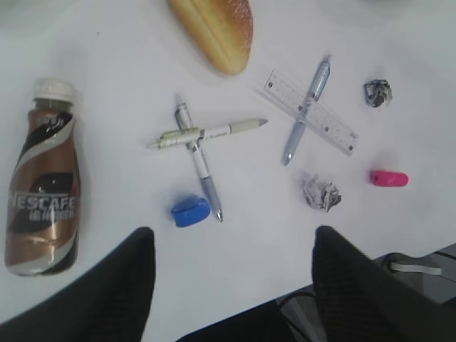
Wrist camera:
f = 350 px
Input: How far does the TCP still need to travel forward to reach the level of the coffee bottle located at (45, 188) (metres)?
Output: 0.162 metres.
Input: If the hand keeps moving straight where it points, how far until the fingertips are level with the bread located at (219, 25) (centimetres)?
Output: 25.9 centimetres.
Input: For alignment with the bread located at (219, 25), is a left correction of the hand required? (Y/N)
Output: Y.
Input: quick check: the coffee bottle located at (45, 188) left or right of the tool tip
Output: Left.
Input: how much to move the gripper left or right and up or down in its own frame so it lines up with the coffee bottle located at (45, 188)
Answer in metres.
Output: Left 0.155 metres, down 0.054 metres.
